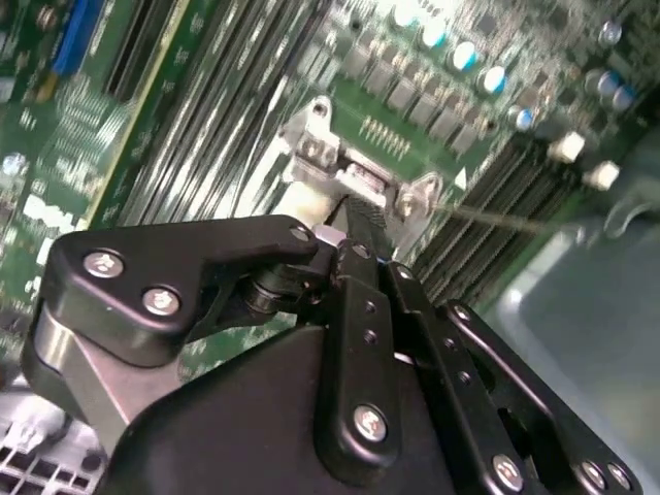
**Question:** How far back from the lens is pixel (103, 378)? Tell me briefly.
**Answer:** Somewhere near 6.4 centimeters.

**Question:** What's the z-distance of pixel (271, 433) from the camera? Tell me briefly.
**Answer:** I'd estimate 6.3 centimeters.

**Question:** Along the viewing direction, how far away is pixel (647, 98)? Tell me briefly.
**Answer:** I'd say 16.4 centimeters.

**Question:** Tell me how far it is between pixel (41, 406) and pixel (573, 456). Tell me briefly.
**Answer:** Straight line: 26.5 centimeters.

